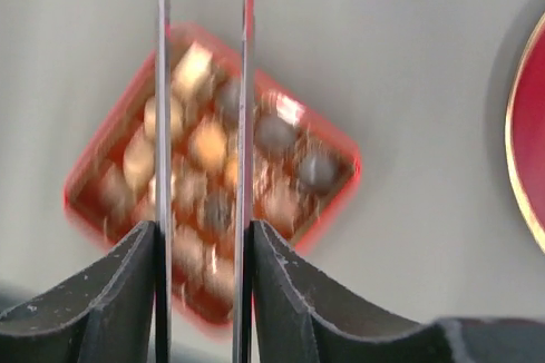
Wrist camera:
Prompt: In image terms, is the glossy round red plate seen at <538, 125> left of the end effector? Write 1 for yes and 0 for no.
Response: 0

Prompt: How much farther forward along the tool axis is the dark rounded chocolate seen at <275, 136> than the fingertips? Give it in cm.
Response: 16.8 cm

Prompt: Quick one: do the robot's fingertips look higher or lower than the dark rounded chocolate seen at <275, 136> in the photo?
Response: Lower

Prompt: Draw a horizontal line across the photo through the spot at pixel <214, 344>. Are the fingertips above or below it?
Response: Above

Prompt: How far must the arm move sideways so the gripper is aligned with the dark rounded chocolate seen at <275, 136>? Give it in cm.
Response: Right: 5.3 cm

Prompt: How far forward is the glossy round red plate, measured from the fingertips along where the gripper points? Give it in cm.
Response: 16.3 cm

